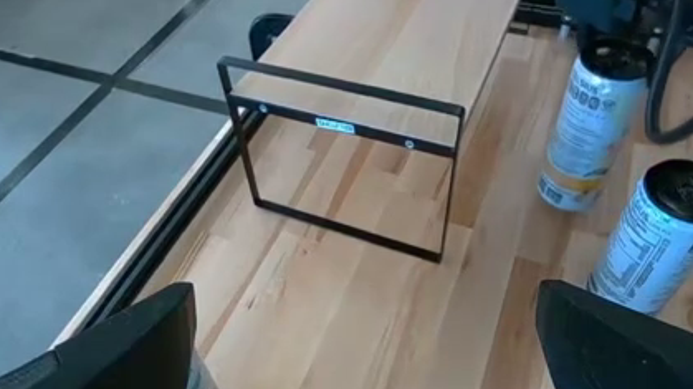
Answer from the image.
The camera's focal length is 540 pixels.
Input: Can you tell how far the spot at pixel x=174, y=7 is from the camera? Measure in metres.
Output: about 2.533 meters
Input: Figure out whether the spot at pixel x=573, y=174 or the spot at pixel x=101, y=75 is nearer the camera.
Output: the spot at pixel x=573, y=174
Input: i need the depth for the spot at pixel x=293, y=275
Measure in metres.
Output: about 0.503 meters
